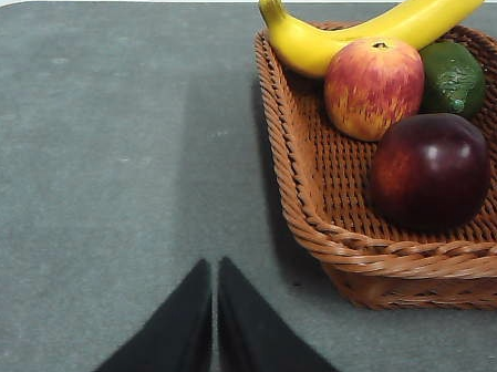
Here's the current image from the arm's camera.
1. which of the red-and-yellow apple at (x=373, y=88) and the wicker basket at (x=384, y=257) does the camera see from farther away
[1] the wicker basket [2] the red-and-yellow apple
2
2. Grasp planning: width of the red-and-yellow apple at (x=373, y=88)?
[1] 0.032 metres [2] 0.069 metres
2
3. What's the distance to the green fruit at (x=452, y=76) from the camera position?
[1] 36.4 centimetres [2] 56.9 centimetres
1
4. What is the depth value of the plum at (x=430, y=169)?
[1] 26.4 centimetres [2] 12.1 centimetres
1
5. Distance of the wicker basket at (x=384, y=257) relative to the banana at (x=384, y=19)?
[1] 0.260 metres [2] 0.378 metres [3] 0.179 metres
1
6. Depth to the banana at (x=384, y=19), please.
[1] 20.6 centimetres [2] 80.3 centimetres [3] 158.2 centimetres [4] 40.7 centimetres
4
